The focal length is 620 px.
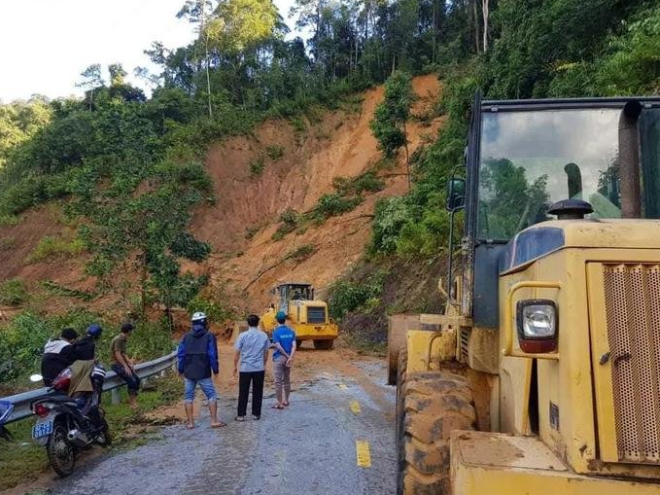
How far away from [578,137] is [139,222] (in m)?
16.1

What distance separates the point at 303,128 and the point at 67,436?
44.9 metres

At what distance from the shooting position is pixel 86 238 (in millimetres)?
18171

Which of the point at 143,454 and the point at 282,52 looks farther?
the point at 282,52

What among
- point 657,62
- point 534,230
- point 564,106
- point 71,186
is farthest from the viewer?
point 71,186

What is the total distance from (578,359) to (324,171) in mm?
43834

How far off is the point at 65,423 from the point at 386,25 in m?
52.9

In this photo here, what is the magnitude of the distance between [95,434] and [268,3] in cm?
5821

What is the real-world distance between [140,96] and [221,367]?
160 ft

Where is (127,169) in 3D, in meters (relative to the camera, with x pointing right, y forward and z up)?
(-7.24, 22.07, 2.78)

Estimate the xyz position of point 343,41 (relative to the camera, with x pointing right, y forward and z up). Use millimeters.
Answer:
(1280, 57932, 19377)

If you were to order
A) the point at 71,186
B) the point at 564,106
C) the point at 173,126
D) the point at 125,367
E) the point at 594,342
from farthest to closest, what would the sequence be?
the point at 173,126
the point at 71,186
the point at 125,367
the point at 564,106
the point at 594,342

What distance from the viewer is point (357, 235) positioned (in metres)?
34.0

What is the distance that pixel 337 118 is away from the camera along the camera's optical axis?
50768 mm

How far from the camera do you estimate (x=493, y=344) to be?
471 centimetres

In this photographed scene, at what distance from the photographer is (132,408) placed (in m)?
9.81

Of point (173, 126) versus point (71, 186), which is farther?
point (173, 126)

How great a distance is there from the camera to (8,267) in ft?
136

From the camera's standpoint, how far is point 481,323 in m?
4.65

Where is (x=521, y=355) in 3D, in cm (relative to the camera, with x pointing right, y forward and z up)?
(92, 294, -52)

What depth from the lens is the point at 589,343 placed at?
104 inches

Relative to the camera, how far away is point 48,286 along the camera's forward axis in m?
19.6

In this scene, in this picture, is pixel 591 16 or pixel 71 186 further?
pixel 71 186
